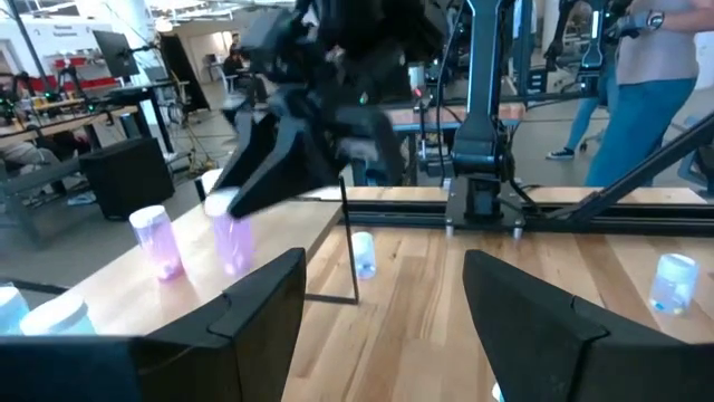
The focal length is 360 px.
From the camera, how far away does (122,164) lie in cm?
295.1

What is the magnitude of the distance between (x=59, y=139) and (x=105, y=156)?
76.5 cm

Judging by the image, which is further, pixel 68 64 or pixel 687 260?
pixel 68 64

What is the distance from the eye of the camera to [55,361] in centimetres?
3.4

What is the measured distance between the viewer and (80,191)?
339.6cm

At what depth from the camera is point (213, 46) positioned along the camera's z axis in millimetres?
4805

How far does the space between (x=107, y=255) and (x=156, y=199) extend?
2.876ft

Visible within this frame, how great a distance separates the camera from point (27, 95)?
2.862 meters

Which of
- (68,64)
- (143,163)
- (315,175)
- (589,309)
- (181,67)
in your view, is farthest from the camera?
(181,67)

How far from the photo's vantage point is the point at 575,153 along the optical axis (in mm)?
2978

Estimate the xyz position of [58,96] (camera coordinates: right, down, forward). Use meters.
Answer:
(-2.678, -0.956, 3.180)

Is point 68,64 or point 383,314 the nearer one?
point 383,314

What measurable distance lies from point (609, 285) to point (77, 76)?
439.9 centimetres

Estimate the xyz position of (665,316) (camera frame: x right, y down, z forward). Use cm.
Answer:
(33.9, 12.5, 39.6)

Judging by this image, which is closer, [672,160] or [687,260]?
[687,260]

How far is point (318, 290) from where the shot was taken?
0.514 m

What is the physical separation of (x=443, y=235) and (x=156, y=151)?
3.368 metres

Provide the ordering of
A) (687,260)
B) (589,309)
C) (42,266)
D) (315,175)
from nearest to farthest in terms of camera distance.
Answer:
(589,309) → (315,175) → (687,260) → (42,266)

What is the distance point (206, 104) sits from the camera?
478.8 cm

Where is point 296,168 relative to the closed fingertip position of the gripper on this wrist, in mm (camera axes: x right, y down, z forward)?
(-51, -42, 123)

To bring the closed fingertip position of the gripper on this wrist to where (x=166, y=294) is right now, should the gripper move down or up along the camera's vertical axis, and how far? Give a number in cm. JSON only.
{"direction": "down", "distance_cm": 5.6}

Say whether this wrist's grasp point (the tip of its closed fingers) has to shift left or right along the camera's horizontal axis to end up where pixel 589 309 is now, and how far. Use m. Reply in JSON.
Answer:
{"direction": "right", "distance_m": 0.034}

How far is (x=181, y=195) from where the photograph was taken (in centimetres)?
336.8

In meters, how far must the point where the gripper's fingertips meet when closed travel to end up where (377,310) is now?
0.371

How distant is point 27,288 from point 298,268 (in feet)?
9.743

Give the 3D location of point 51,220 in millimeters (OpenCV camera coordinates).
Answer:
(-2728, 146, 3169)

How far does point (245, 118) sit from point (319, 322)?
0.965 feet
